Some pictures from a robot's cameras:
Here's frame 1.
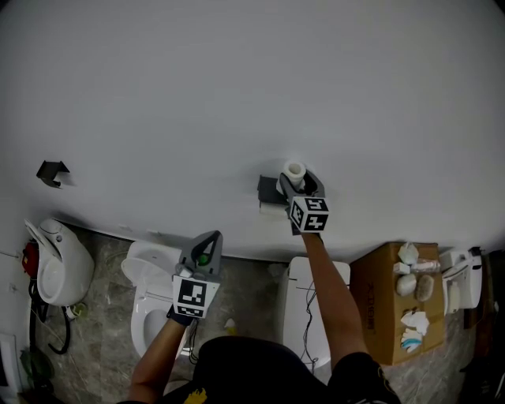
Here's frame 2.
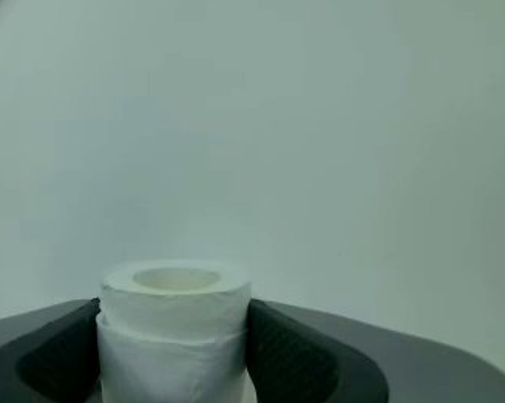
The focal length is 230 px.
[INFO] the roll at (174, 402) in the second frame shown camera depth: 7.3 cm
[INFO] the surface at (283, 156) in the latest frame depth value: 13.8 cm
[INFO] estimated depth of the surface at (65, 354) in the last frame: 5.1 cm
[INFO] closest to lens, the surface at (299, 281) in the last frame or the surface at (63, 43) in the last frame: the surface at (299, 281) in the last frame
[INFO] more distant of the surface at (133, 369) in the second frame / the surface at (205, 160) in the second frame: the surface at (205, 160) in the second frame
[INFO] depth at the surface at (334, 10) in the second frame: 14.2 cm
